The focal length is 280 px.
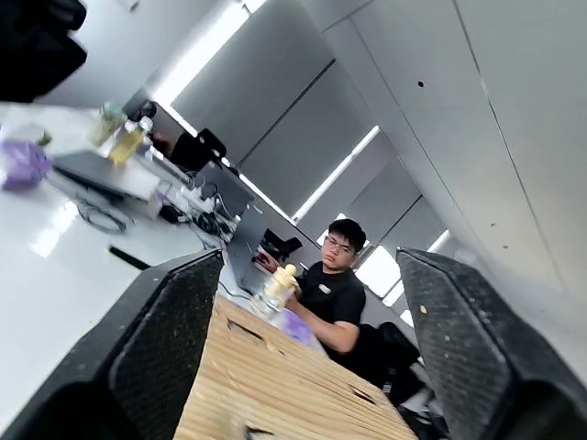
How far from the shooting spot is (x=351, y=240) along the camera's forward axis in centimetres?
126.1

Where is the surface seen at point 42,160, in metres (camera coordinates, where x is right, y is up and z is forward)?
(-0.502, 0.149, 0.533)

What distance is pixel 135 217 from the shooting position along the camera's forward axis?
78.4 centimetres

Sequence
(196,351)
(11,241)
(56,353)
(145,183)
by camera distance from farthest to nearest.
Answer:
(145,183), (11,241), (56,353), (196,351)

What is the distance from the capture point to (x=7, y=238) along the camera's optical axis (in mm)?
401

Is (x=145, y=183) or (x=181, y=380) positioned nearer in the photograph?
(x=181, y=380)

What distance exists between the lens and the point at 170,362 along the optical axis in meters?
0.066

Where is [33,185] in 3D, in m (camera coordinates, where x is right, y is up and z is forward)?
(-0.537, 0.105, 0.550)

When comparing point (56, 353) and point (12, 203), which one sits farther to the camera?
point (12, 203)

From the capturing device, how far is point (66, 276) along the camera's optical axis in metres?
0.432

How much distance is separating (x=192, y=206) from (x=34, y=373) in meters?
1.044

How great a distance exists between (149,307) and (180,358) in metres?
0.020

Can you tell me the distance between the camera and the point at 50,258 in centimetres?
43.8

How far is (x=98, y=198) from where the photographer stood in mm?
710

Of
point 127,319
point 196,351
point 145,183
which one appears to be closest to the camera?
point 127,319

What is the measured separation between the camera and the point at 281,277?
2.833 feet

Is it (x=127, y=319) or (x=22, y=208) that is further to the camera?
(x=22, y=208)

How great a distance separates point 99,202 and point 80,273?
318 mm

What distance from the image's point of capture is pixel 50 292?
0.386 metres

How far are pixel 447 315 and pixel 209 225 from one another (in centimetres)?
118.1

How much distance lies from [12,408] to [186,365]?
0.317m

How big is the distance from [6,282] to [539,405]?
1.678 feet

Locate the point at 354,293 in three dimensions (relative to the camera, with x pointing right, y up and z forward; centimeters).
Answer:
(22.1, -24.3, 120.9)
